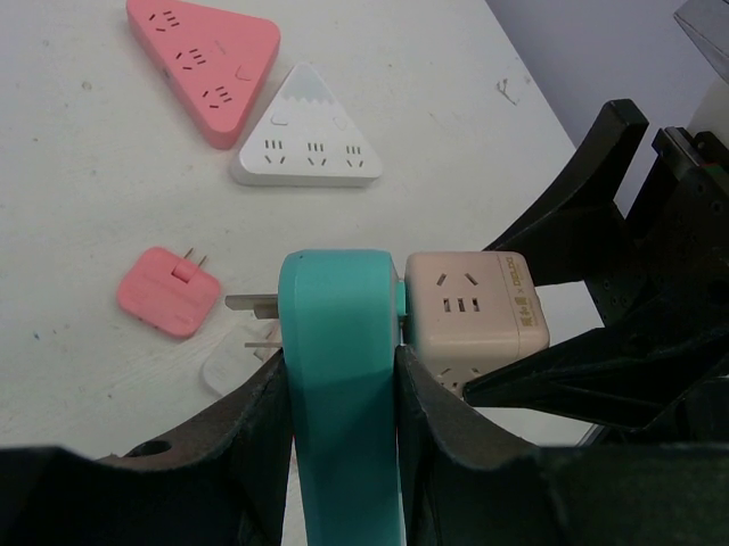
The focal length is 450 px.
Width of the small pink adapter at (169,291) please. approx. 63mm
Which of the small pink adapter at (169,291) and the teal triangular socket at (342,455) is at the front, depth-wise? the teal triangular socket
Estimate, in the real 3D scene, the distance from the teal triangular socket at (342,455) to the small pink adapter at (169,291). approx. 256mm
